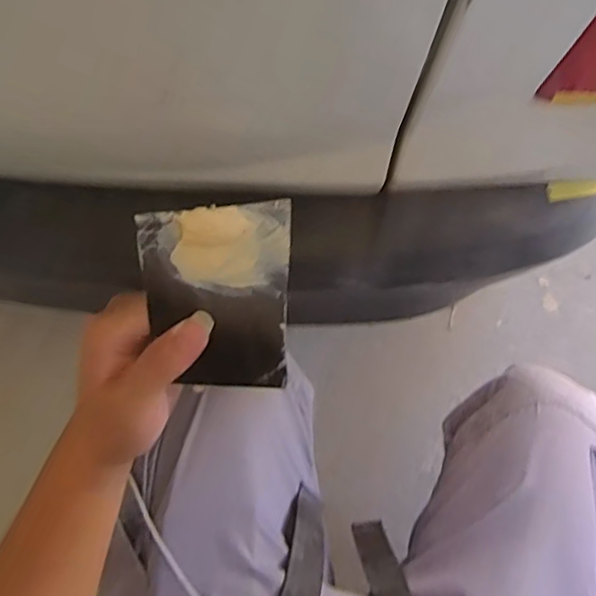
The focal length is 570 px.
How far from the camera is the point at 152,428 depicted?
348mm

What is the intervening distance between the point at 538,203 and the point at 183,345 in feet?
0.706

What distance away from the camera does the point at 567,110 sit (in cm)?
25.7

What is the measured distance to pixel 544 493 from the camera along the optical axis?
1.758 feet

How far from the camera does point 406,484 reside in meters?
0.823

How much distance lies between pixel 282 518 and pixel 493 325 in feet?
1.495

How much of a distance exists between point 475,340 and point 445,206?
584 mm

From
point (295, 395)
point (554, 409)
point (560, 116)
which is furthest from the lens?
point (295, 395)

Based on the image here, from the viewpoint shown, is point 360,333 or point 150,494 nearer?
point 150,494

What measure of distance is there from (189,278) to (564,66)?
204 mm

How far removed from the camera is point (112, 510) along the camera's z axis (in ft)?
1.317

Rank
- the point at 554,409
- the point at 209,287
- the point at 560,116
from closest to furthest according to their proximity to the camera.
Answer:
the point at 560,116
the point at 209,287
the point at 554,409

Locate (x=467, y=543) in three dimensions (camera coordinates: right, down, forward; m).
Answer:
(0.150, 0.206, 0.544)

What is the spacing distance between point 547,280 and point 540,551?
0.470m

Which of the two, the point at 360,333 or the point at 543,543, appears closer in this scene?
the point at 543,543

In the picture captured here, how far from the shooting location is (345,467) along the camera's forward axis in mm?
851

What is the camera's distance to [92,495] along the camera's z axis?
38.0 cm

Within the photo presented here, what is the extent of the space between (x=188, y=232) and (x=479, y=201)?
6.41 inches

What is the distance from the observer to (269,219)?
0.953ft

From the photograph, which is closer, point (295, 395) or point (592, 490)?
point (592, 490)

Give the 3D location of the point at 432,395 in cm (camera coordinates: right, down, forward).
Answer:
(19.5, 13.1, 85.5)

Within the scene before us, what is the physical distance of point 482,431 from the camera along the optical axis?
0.604 metres

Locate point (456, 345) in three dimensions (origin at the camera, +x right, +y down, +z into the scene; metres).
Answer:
(0.234, 0.064, 0.860)
